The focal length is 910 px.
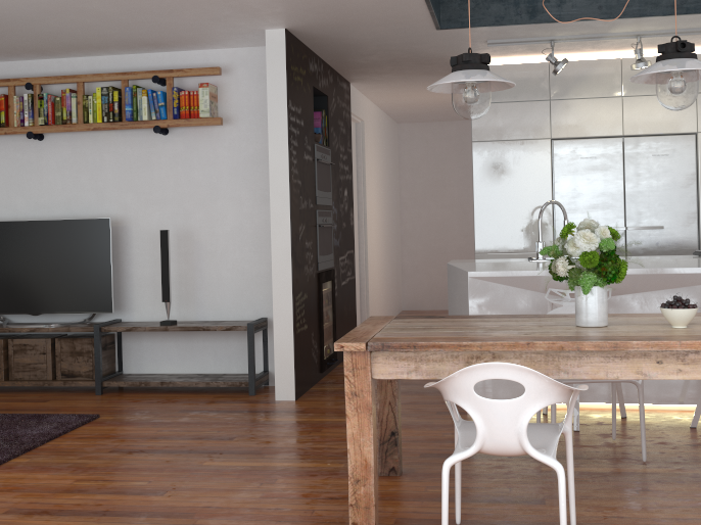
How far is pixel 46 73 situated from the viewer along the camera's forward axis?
22.8 ft

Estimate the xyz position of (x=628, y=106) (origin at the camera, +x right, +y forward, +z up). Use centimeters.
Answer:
(221, 712, 124)

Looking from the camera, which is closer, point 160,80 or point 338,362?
point 160,80

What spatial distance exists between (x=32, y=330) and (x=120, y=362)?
68 centimetres

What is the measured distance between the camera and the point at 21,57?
22.5 ft

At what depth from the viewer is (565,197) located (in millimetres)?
7255

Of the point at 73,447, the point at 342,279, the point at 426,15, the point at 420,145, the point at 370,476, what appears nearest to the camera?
the point at 370,476

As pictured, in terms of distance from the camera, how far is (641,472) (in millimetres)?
4195

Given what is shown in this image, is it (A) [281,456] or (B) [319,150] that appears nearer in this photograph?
(A) [281,456]

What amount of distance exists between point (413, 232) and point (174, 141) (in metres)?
5.75

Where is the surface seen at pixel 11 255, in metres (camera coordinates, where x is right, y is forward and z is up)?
(-2.54, 6.84, 0.05)

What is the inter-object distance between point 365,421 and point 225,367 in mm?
3471

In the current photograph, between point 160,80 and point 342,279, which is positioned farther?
point 342,279

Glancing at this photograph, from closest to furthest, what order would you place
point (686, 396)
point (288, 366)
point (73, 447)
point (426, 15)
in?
1. point (73, 447)
2. point (686, 396)
3. point (426, 15)
4. point (288, 366)

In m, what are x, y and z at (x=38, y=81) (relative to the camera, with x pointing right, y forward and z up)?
(-2.34, 6.79, 1.36)

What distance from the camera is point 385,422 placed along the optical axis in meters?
4.26

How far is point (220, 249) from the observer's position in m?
6.76

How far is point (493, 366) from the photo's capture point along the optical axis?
3003 mm

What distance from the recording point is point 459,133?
11917mm

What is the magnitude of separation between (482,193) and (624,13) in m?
1.94

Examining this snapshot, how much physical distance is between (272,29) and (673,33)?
9.41ft

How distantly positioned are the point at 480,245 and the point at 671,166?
64.0 inches

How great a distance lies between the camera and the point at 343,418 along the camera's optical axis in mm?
5553
